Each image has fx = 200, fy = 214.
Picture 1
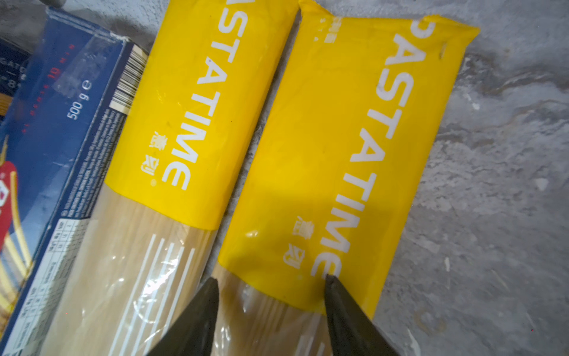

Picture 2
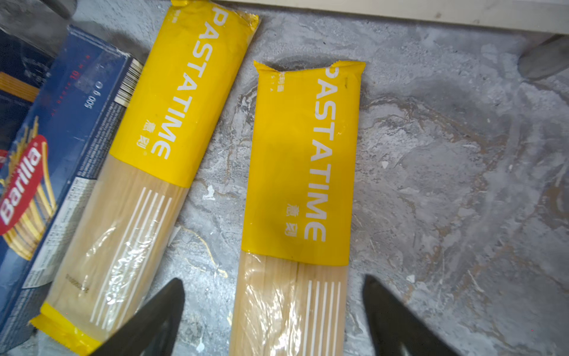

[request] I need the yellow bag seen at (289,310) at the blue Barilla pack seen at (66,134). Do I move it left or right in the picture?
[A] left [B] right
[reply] A
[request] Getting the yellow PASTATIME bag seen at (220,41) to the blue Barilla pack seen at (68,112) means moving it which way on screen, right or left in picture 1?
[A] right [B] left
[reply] B
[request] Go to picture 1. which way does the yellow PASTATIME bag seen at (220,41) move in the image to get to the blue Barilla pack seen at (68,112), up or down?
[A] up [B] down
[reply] B
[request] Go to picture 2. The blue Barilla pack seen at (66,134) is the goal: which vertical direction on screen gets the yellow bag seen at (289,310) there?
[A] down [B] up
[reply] B
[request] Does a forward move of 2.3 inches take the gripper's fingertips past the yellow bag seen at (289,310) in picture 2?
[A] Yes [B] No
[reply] A
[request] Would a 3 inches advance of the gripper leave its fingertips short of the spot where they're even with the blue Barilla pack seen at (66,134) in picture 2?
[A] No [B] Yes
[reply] B
